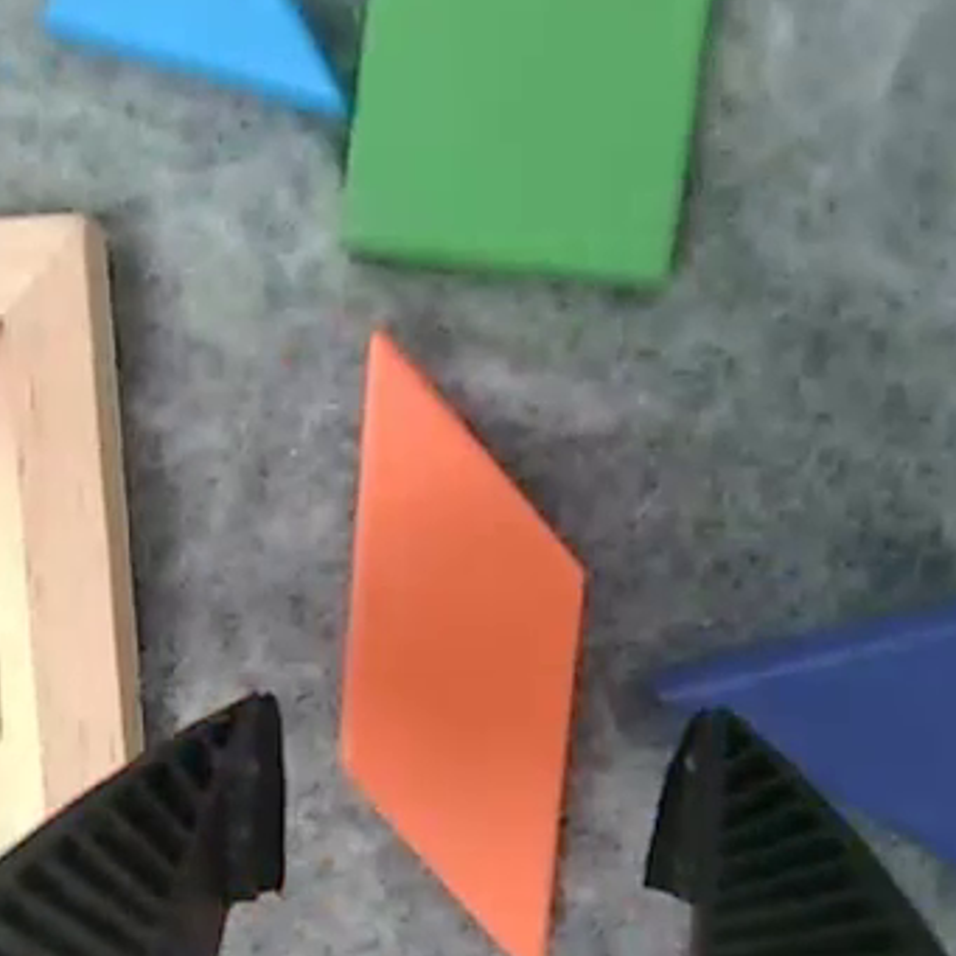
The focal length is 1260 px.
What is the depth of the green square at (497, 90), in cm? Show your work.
Physical size ≈ 3.5 cm
Edge pixels: (357, 73), (697, 115)
Size in pixels = √((697 - 357)² + (115 - 73)²) = 343 px
Distance = focal length · physical size / size in pixels = 1260 · 3.5 / 343 = 12.9 cm
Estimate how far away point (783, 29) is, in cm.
13.8
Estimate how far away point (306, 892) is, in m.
0.15
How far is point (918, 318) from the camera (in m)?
0.14
